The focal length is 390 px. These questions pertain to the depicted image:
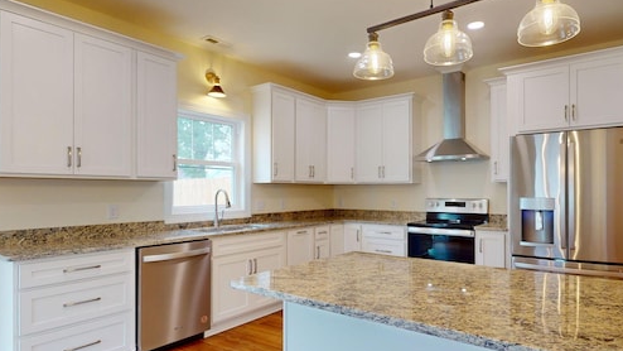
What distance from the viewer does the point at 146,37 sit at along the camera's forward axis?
11.8 ft

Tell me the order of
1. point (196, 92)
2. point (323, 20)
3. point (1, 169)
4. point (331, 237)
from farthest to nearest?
1. point (331, 237)
2. point (196, 92)
3. point (323, 20)
4. point (1, 169)

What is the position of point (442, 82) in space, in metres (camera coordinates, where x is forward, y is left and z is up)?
(4.60, -1.57, 1.11)

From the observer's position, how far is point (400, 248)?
4.24m

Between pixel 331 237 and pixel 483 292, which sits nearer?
pixel 483 292

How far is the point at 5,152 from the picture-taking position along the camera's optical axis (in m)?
2.57

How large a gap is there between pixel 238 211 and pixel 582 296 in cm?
352

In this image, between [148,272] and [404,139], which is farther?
[404,139]

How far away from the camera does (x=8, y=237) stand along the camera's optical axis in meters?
2.78

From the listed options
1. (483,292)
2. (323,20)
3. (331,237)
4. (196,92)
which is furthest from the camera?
(331,237)

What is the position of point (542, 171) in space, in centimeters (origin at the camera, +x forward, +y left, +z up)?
(307, -192, 4)

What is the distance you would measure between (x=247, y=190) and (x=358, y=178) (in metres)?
1.44

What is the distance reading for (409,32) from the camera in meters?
3.44

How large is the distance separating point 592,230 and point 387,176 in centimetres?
231

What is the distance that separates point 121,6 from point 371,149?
2952 millimetres

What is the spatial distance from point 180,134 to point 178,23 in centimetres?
100

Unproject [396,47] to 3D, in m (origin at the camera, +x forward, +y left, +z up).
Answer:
(3.83, -0.85, 1.26)

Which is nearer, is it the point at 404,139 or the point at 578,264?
the point at 578,264

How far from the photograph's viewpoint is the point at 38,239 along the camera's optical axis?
2898 mm

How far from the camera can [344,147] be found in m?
5.02

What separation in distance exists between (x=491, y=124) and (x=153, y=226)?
3.46 metres

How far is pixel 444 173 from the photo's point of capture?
180 inches

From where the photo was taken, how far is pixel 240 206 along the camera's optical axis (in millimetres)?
4359
